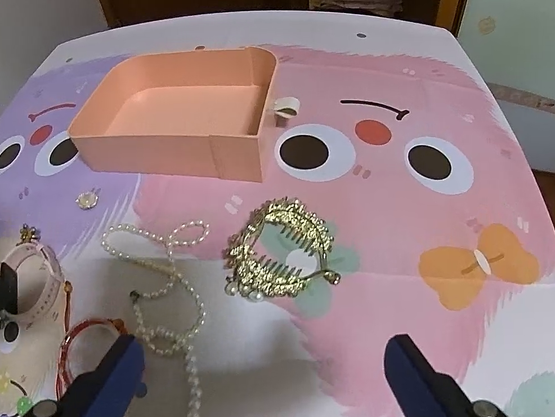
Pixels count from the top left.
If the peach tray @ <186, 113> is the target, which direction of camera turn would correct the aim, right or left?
Left
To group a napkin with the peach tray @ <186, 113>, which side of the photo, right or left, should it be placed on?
Left
